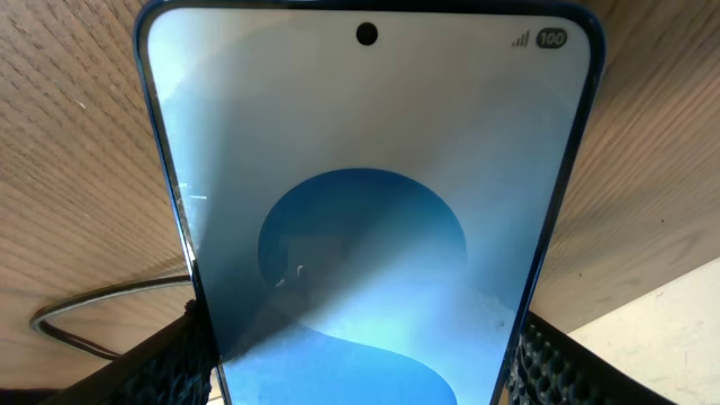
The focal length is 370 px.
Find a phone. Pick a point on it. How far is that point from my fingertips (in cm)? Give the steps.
Where the fingertips would meet: pixel (359, 332), depth: about 9.5 cm
Phone: pixel (368, 124), depth: about 6.4 cm
Forward = object depth - fingertip depth = 6.4 - 9.5 = -3.1 cm
Right of the fingertips: about 0.2 cm
Down from the fingertips: about -4.7 cm
Straight-line distance = sqrt(forward^2 + right^2 + down^2) = sqrt((-3.1)^2 + 0.2^2 + (-4.7)^2) = 5.6 cm
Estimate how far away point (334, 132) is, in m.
0.064
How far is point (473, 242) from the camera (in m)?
0.073
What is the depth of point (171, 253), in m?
0.169
